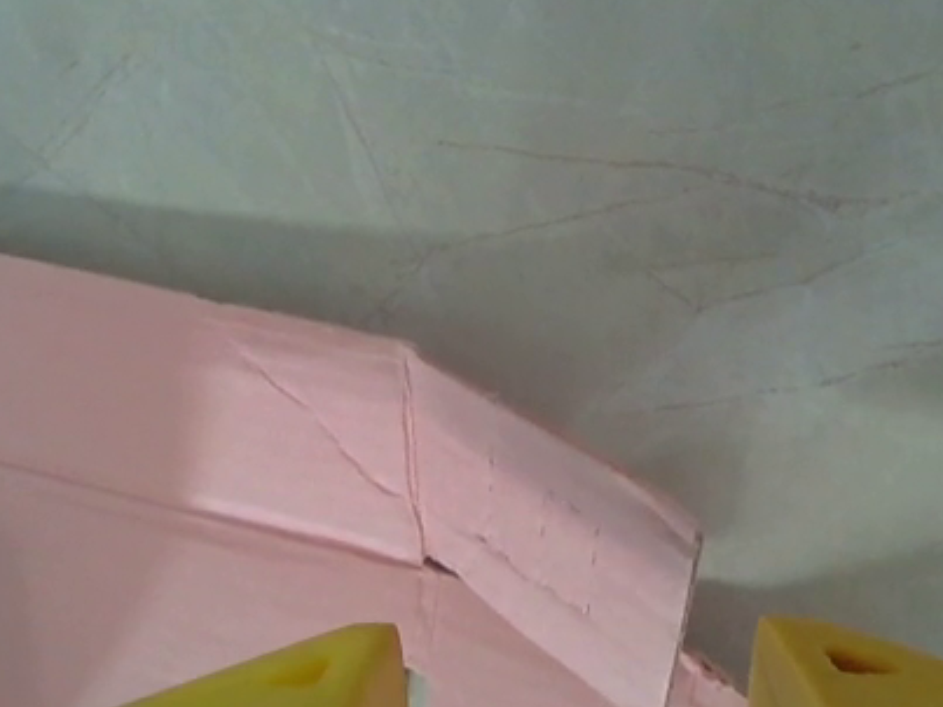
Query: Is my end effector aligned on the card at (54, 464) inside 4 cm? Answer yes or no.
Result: no
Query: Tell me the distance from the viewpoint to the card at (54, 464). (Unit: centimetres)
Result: 15.6 cm
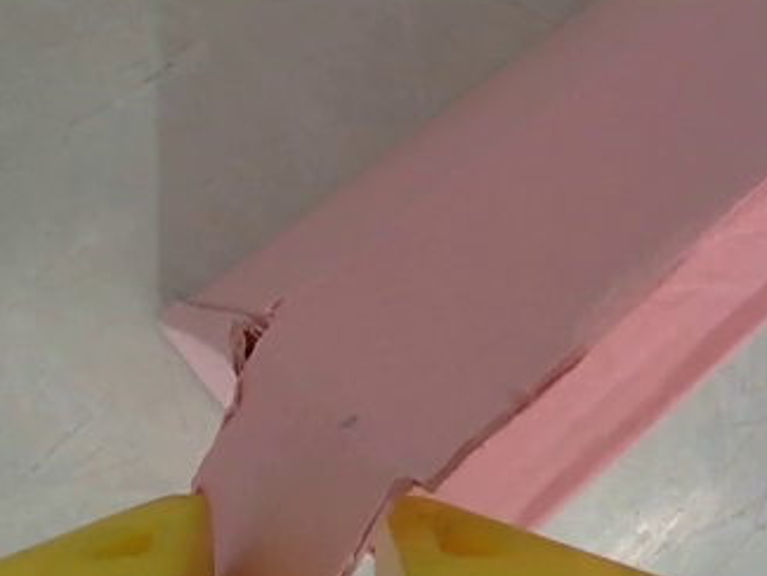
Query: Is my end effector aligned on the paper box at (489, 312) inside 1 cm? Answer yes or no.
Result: no
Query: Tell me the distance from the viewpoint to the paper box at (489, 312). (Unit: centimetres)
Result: 8.8 cm
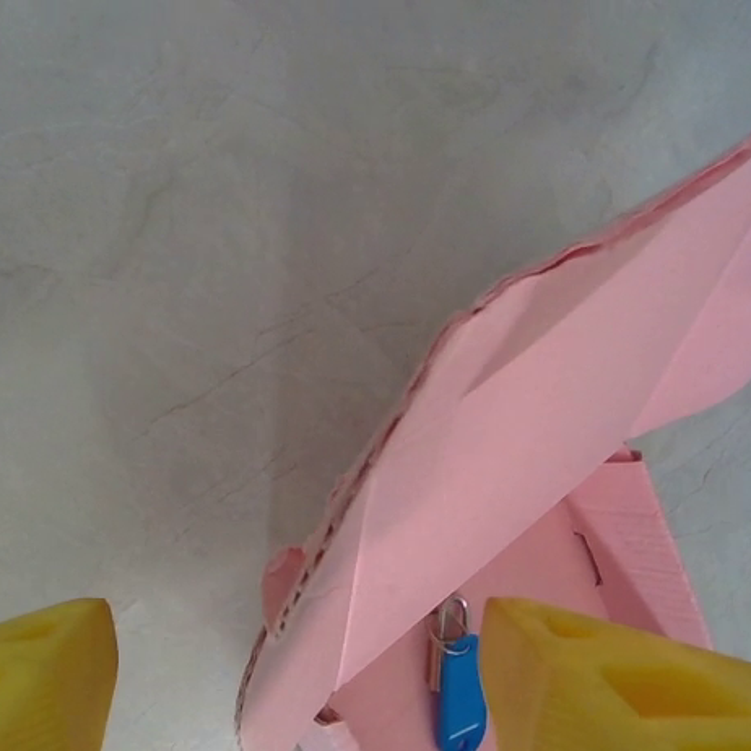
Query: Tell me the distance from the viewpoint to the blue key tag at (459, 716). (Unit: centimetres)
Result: 22.4 cm
